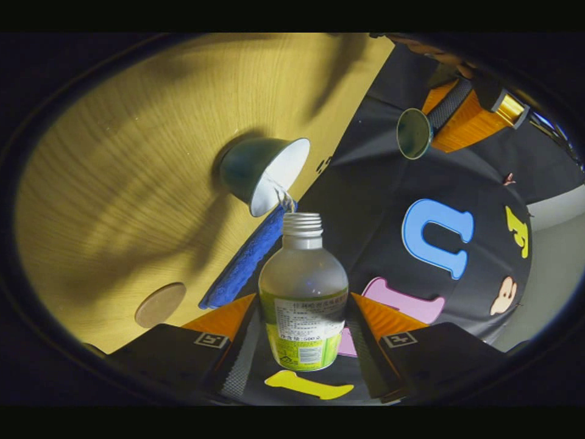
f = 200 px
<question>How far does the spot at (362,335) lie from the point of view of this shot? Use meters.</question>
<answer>0.08 m</answer>
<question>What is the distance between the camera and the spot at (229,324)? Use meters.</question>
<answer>0.09 m</answer>
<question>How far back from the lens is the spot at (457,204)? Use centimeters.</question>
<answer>51 cm</answer>
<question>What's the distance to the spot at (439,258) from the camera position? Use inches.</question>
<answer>19 in</answer>
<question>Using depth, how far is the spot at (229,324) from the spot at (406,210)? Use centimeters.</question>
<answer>63 cm</answer>
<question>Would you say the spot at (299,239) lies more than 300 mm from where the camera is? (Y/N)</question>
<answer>N</answer>
